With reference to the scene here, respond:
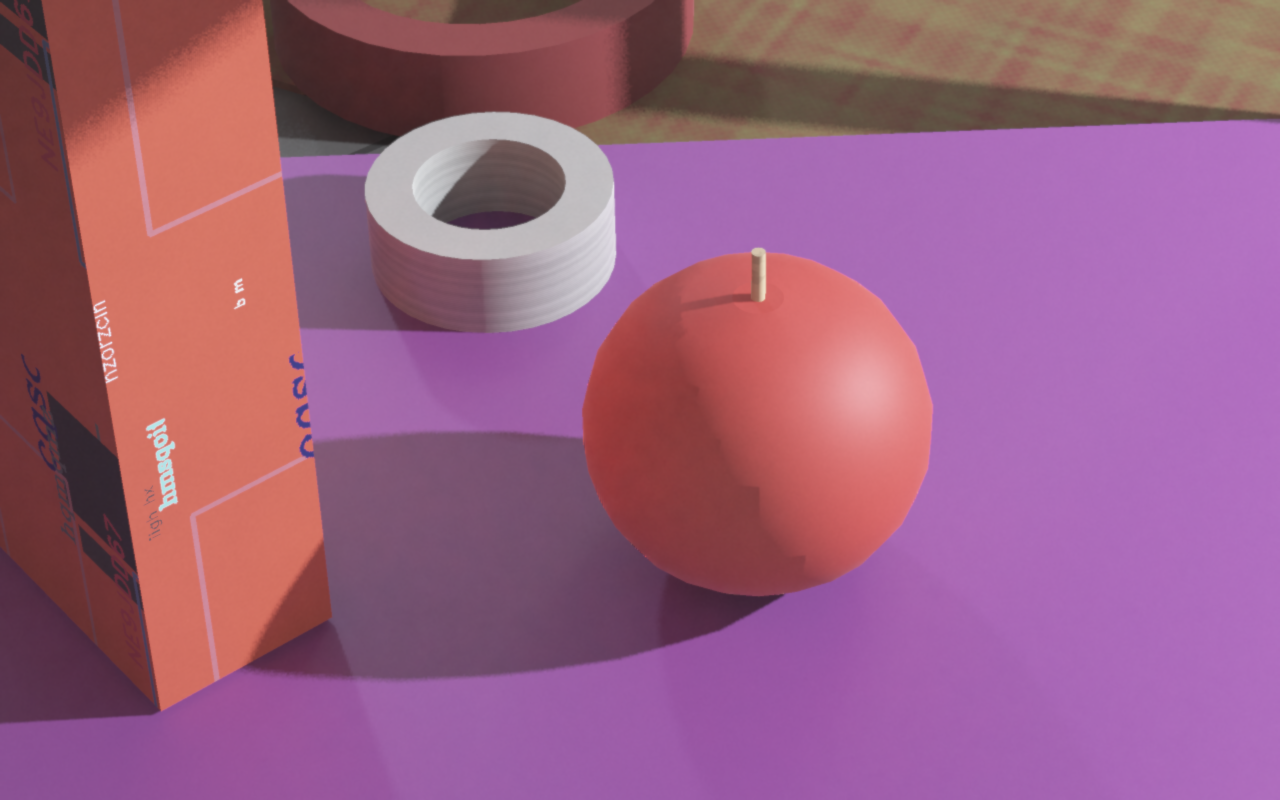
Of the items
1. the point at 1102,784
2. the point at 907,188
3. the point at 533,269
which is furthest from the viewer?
the point at 907,188

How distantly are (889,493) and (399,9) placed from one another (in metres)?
0.254

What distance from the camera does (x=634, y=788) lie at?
1.770ft

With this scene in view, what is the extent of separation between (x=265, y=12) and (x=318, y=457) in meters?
0.181

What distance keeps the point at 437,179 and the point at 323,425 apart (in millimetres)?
69

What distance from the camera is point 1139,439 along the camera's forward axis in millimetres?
608

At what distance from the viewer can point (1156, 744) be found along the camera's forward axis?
21.47 inches

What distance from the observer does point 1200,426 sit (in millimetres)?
610

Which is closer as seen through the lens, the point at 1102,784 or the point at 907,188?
the point at 1102,784

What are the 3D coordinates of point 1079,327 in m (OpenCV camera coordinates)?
(0.090, -0.015, 0.635)

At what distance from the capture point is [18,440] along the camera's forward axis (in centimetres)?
55.3

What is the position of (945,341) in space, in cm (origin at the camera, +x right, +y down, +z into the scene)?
(6.2, -1.2, 63.2)

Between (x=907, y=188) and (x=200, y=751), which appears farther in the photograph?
(x=907, y=188)

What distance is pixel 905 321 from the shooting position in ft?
2.091

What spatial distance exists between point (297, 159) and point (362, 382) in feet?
0.262

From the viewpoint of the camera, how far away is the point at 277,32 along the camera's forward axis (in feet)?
2.393

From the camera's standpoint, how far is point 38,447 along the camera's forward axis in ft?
1.791

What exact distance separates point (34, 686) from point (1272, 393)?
0.816ft

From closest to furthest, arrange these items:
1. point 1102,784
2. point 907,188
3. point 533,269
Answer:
point 1102,784
point 533,269
point 907,188

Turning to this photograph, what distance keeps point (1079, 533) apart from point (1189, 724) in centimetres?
5.2

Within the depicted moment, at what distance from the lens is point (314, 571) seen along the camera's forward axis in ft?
1.845

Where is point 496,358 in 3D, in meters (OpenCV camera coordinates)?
(-0.029, -0.008, 0.630)
